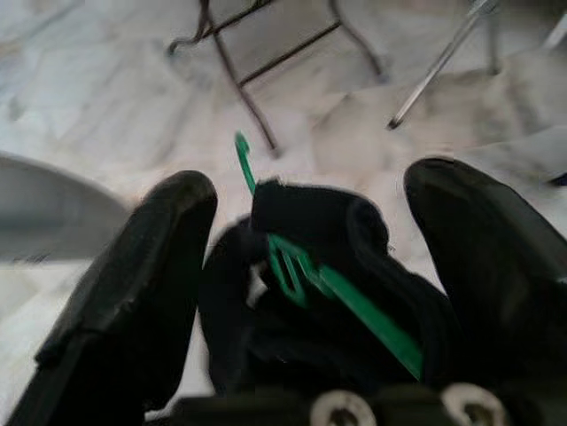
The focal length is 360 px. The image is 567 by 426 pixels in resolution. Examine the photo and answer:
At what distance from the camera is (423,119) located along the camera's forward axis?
3.384 feet

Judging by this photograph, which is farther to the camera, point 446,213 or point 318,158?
point 318,158

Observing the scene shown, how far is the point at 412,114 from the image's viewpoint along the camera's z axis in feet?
3.42

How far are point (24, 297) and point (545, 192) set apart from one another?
1370 mm

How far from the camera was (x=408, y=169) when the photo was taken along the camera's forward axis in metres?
0.10

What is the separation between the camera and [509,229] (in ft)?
0.21

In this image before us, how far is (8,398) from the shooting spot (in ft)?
2.75

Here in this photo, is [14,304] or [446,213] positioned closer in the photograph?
[446,213]

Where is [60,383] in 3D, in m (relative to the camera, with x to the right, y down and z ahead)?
(-0.036, 0.028, 0.057)

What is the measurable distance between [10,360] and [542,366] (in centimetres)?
112.8

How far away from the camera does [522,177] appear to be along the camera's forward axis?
930 mm

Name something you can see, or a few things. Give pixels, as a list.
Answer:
- green hanger [354, 303]

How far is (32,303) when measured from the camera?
92.0 centimetres

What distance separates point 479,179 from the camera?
0.251 ft

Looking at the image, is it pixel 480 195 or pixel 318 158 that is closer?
pixel 480 195

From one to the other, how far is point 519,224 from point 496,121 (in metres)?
1.13

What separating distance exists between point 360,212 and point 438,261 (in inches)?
1.43

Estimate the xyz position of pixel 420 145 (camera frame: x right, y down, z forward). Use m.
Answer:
(0.371, -0.177, 0.989)
